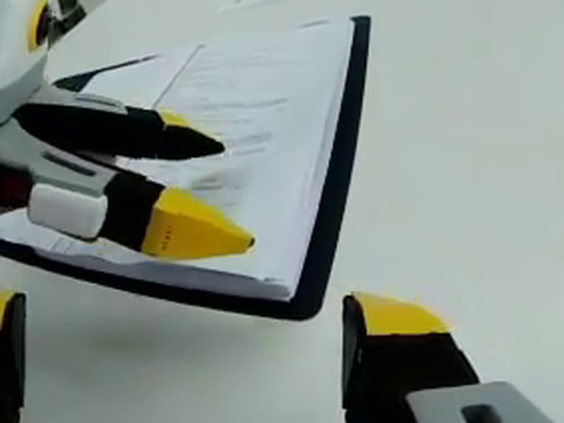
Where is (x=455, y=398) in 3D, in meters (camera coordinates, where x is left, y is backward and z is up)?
(-0.032, -0.065, -0.033)

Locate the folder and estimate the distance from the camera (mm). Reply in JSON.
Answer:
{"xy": [258, 110], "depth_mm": 330}

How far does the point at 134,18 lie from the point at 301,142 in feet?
1.82

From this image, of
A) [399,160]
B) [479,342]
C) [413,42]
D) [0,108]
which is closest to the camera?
[0,108]

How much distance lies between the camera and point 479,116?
0.861ft

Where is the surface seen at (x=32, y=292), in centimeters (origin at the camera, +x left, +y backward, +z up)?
(17.8, -27.2, -6.9)

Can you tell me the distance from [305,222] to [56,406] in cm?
18.0

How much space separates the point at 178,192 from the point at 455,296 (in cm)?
14.3

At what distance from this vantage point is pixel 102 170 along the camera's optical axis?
0.566ft

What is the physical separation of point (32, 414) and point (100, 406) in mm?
49

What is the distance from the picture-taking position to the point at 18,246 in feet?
1.03

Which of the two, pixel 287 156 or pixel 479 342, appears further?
pixel 287 156

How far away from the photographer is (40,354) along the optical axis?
23.2cm

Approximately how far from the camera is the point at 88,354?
22.6cm

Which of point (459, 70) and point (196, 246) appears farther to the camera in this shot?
point (459, 70)

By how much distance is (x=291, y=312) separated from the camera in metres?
0.21

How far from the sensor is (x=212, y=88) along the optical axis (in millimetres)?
376

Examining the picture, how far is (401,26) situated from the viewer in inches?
14.34
